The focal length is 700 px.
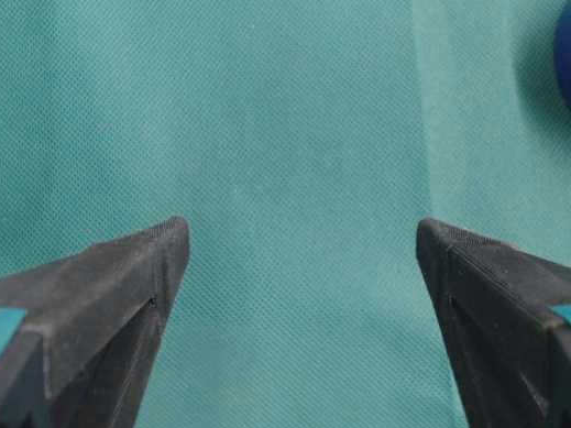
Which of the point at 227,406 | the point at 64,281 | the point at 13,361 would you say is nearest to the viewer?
the point at 13,361

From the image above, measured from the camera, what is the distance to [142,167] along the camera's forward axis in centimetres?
23.1

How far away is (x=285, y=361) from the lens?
0.226 m

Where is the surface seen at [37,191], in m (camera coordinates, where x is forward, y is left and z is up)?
(0.229, 0.081, 0.007)

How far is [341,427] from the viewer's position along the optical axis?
8.84 inches

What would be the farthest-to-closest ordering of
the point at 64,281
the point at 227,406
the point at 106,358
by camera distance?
1. the point at 227,406
2. the point at 106,358
3. the point at 64,281

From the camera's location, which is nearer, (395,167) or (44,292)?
(44,292)

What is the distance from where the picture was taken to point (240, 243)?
229 mm

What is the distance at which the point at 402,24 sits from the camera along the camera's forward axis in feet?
0.780

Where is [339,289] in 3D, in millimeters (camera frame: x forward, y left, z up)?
(229, -18, -25)

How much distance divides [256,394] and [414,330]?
55mm

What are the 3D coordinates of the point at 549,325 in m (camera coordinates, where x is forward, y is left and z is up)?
(0.096, -0.036, -0.015)

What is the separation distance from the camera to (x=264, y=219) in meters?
0.230

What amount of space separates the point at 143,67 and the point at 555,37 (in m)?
0.140

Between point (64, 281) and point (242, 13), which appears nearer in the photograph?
point (64, 281)

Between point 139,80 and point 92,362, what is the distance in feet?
0.409

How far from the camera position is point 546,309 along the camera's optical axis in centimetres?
10.1

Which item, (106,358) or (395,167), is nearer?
(106,358)

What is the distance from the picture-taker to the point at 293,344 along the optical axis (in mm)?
227

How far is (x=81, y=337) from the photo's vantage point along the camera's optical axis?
0.106m

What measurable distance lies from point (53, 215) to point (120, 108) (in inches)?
1.64

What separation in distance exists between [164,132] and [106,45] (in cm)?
3.6

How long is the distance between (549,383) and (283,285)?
137mm
